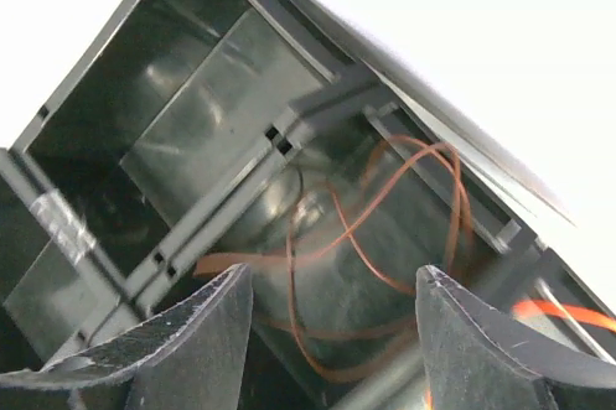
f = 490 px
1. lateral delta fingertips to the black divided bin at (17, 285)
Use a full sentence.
To line the gripper up with the black divided bin at (17, 285), it needs to move 24.8 cm left.
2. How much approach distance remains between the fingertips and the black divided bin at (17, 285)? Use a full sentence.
Along the gripper's pointing direction, the black divided bin at (17, 285) lies ahead of the fingertips by 11.6 cm.
